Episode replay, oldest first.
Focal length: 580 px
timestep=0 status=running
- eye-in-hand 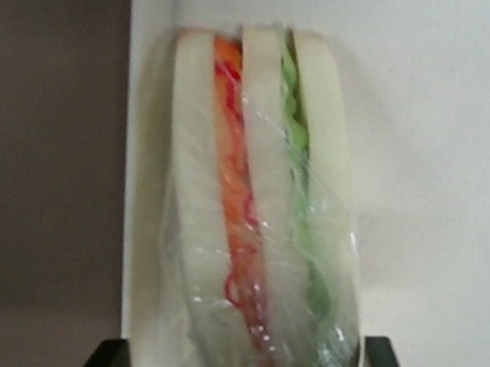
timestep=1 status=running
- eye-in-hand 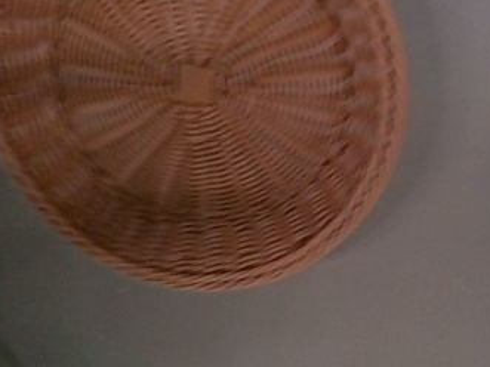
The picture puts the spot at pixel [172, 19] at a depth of 414 mm.
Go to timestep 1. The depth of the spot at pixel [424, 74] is 405 mm.
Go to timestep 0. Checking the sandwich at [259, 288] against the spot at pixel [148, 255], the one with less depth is the sandwich at [259, 288].
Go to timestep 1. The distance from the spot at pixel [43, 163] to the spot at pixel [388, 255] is 274 mm.
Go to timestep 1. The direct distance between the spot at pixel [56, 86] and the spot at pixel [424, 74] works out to 273 mm.
